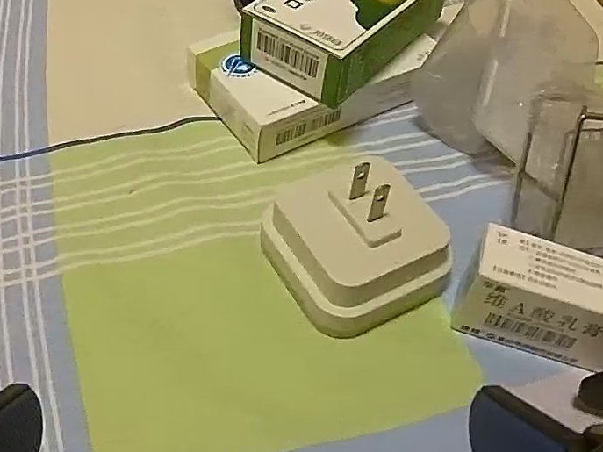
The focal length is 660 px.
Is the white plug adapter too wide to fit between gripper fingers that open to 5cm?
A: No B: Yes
B
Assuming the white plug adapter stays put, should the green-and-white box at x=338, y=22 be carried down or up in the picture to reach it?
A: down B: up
A
